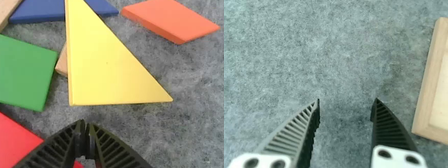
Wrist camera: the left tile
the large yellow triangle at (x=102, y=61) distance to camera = 13.3 cm.
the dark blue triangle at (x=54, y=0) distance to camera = 13.7 cm.
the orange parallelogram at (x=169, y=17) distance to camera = 15.9 cm.
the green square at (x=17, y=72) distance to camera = 12.4 cm.
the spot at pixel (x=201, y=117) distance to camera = 16.4 cm.
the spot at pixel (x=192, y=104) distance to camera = 16.3 cm.
